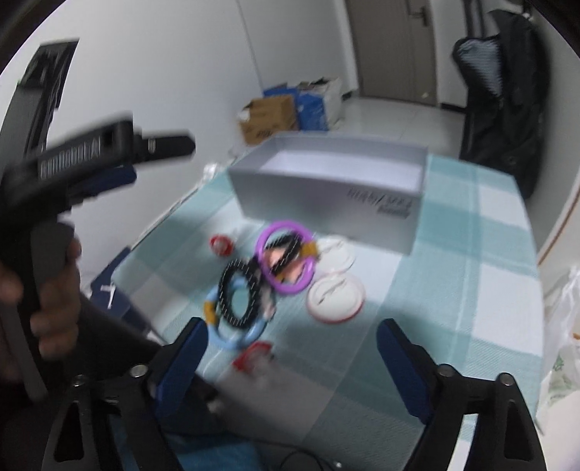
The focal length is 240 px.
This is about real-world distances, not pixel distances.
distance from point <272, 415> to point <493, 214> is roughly eleven inches
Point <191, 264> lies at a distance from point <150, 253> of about three inches.
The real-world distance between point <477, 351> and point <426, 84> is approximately one hundred inches.
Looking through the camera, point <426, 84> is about sixty-seven inches away.
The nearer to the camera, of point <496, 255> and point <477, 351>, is point <477, 351>.
